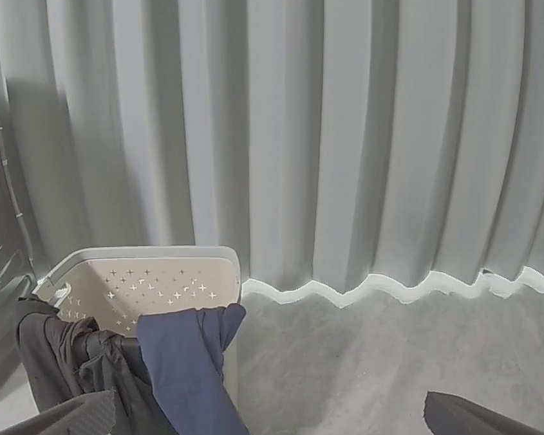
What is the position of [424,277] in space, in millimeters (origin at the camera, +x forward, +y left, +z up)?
(1117, -542, -211)

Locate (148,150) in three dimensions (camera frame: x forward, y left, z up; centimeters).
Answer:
(90.2, 34.8, 19.2)

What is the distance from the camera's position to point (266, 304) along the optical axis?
1080 millimetres

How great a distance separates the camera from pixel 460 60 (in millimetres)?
820

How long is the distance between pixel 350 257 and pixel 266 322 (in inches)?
13.14

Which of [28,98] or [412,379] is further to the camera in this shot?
[28,98]

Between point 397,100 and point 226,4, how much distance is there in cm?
54.6

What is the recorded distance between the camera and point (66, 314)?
0.604 m

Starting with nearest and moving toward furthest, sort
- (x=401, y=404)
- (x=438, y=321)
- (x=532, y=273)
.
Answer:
(x=401, y=404) < (x=438, y=321) < (x=532, y=273)

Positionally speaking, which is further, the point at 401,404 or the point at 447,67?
the point at 447,67

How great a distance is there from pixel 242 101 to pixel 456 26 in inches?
24.63

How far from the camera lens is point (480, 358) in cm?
80.8

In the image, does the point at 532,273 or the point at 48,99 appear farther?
the point at 532,273

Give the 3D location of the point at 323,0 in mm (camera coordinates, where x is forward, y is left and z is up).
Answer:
(813, -143, 590)

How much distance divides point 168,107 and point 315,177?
0.470 m

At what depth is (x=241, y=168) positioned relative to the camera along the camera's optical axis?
0.983m

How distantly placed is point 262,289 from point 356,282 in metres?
0.327

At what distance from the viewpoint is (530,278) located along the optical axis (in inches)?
44.32

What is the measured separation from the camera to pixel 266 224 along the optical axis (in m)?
1.032

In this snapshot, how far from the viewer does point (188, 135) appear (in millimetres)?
947

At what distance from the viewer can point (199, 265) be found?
697 millimetres

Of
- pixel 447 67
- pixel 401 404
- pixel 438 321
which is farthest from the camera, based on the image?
pixel 438 321

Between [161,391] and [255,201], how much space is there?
2.211 ft
